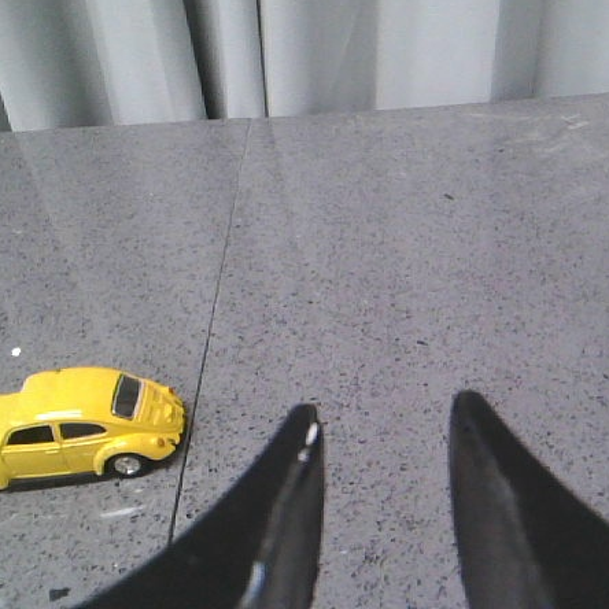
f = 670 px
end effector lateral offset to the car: 137mm to the left
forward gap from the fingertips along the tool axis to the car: 157mm
